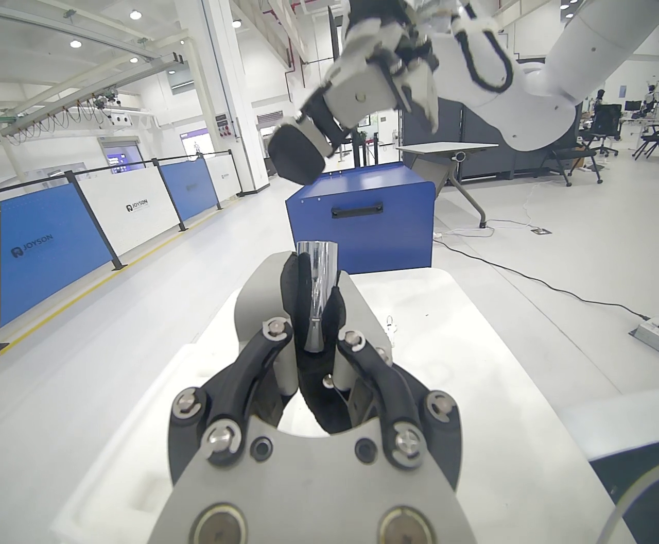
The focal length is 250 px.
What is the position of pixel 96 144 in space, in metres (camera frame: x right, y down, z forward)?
(-4.615, -2.787, 4.865)

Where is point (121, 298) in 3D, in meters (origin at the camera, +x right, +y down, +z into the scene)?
(-1.842, 0.202, 2.270)

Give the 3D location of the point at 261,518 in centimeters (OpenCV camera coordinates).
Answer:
(-1.1, 4.9, 4.7)

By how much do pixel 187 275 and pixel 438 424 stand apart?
2709 millimetres

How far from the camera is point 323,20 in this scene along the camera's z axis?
5.786m

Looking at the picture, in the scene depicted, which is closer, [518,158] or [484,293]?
[484,293]

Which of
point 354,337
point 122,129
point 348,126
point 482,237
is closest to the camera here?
point 354,337

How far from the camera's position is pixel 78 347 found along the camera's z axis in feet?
5.411

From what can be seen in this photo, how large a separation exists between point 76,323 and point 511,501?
2.853m

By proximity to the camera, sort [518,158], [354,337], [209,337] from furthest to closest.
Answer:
[518,158], [209,337], [354,337]

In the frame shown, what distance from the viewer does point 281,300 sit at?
0.325 ft

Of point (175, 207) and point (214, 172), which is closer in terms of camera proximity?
point (175, 207)

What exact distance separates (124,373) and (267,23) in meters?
7.647

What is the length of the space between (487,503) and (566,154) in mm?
4872

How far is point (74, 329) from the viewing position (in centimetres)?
188.9

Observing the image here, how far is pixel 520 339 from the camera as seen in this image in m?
1.135

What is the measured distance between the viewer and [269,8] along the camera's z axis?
5343 millimetres

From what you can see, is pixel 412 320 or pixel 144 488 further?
pixel 412 320

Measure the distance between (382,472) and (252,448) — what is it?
31 millimetres

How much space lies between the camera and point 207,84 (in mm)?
4672

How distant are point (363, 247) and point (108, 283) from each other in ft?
10.234

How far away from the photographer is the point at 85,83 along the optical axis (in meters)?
4.502

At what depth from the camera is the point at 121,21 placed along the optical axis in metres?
3.810
